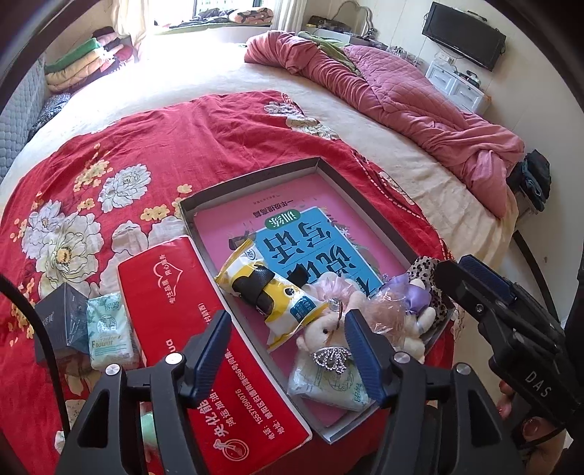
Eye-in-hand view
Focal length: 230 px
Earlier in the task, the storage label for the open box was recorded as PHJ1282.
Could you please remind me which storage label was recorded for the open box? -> It was PHJ1282.
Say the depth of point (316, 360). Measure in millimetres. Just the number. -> 163
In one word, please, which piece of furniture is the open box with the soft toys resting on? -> Bed
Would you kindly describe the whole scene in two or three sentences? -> A black gripper reaches over a bed with a red floral cover, where an open box with a pink interior holds soft toys and plastic-wrapped items. A red patterned box or lid lies beside it, along with some smaller boxes. A pink blanket is bunched up farther back, and a dark screen is mounted on the wall.
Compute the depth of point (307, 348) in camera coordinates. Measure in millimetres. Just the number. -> 174
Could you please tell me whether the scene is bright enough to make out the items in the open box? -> Yes, the scene is brightly lit and the items in the box are easy to make out.
